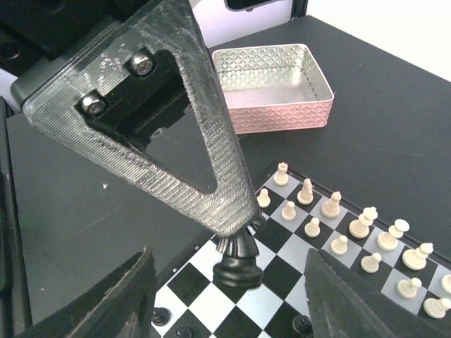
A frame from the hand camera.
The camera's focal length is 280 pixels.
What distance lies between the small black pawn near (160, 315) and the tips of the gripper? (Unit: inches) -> About 7.4 inches from the small black pawn near (160, 315).
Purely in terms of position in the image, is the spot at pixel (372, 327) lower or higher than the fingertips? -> In the image, the spot at pixel (372, 327) appears lower than the fingertips.
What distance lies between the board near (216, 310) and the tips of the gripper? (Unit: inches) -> About 7.2 inches from the board near (216, 310).
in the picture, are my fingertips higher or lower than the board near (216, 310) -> The fingertips are higher in the picture.
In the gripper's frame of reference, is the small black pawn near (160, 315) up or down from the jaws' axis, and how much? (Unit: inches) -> The gripper's vertical error to the small black pawn near (160, 315), expressed in its own frame, is 6.0 inches down.
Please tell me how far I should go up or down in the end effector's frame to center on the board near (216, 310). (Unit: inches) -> For the arm to point straight at the board near (216, 310), its up/down shift in the tool frame is 6.1 inches down.
